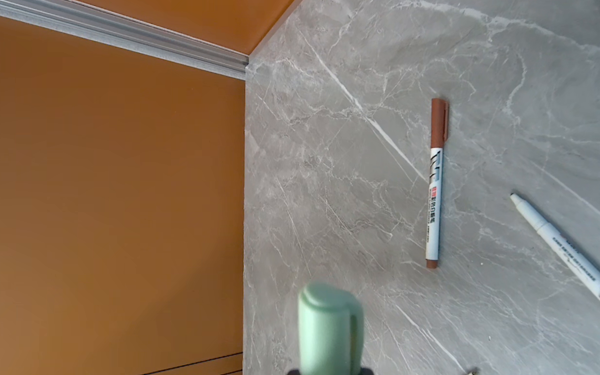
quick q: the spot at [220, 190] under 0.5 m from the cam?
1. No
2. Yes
1
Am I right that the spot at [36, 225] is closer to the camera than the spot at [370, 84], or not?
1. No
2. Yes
1
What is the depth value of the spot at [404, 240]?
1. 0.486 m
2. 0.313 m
2
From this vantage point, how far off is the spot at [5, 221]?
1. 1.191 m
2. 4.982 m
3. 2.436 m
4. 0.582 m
4
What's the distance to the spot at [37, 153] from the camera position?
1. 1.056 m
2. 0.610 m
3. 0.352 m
2
